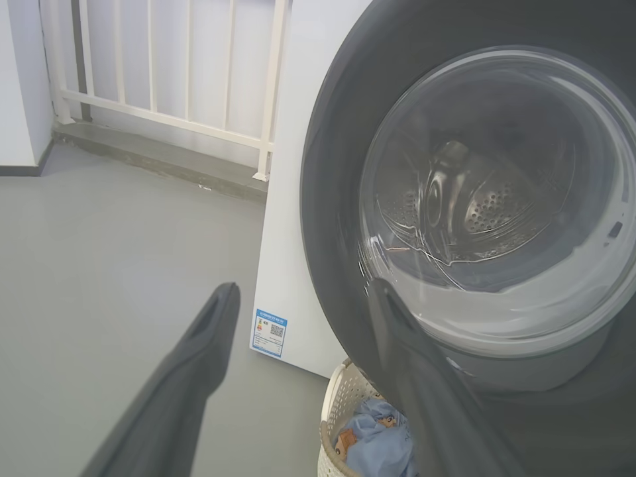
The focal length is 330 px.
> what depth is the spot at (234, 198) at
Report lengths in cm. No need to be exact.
Depth: 133 cm.
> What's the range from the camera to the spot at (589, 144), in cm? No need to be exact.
Depth: 38 cm.
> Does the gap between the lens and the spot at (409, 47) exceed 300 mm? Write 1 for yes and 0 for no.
1
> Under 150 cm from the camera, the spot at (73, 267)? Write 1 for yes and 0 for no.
1
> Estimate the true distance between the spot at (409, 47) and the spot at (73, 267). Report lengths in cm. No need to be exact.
roughly 92 cm
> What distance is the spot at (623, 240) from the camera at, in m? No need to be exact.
Roughly 0.41 m.
